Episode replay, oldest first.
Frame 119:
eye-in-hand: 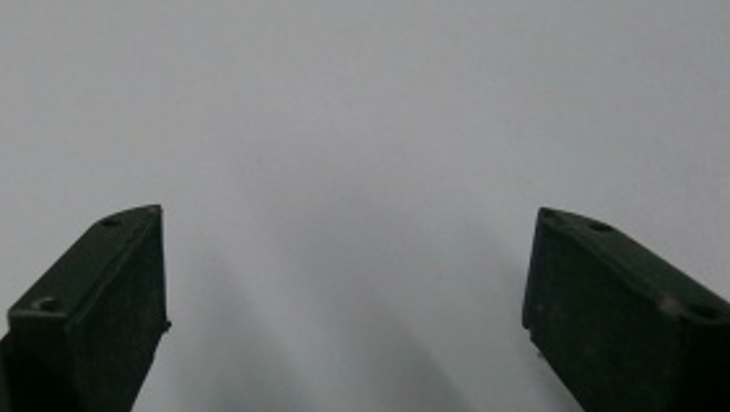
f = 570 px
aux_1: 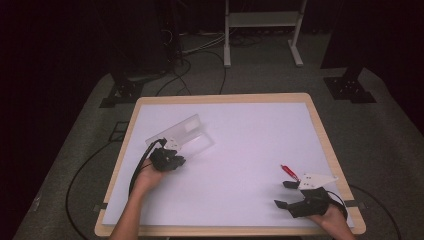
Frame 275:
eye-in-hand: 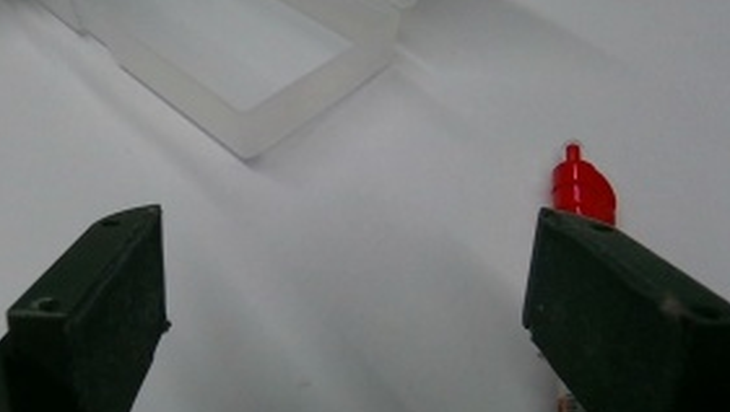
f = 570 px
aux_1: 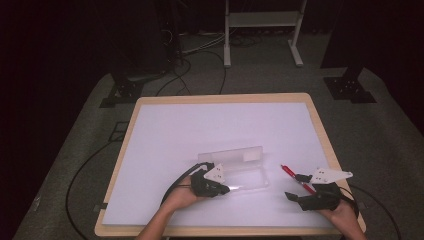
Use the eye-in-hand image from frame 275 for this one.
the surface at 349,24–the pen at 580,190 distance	0.102 meters.
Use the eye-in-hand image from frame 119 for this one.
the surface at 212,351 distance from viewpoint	0.126 meters.
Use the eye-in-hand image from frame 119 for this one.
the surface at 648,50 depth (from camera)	0.189 meters.
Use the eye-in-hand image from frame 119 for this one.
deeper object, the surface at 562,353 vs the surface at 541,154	The surface at 541,154.
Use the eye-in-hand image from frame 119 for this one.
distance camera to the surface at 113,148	0.159 meters.
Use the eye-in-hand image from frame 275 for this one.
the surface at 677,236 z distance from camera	0.167 meters.
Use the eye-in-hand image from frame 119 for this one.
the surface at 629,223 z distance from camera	0.151 meters.
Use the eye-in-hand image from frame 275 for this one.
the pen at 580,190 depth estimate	0.161 meters.
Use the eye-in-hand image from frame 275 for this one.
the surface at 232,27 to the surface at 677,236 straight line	0.160 meters.
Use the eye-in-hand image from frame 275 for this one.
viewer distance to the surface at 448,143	0.181 meters.
